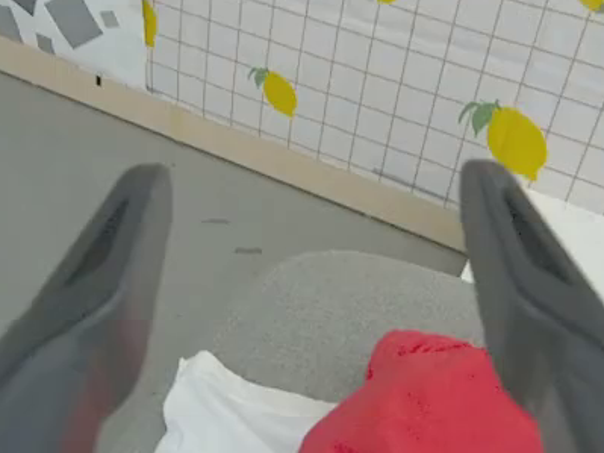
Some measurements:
Prompt: Need depth of point 553,35 from the camera. In centimeters, please. Just the number.
Response: 84.7

Prompt: Does point 285,279 sit beyond the 39 centimeters mark from the camera? Write 1 for yes and 0 for no.
Response: 1

Prompt: Is point 123,109 more in the foreground than point 370,118? Write 1 for yes and 0 for no.
Response: 0

Prompt: Please tell me the depth of point 441,231 as seen from the camera. In centimeters, please. Just the number.
Response: 106.6

Prompt: Is distance camera to point 351,212 smaller than 73 centimeters? Write 1 for yes and 0 for no.
Response: 0

Prompt: How far do you reckon point 553,35 is from point 297,123 (centimeters)? Just the number.
Response: 38.1

Prompt: Depth reading at point 297,123 (centimeters)? Just the number.
Response: 107.0

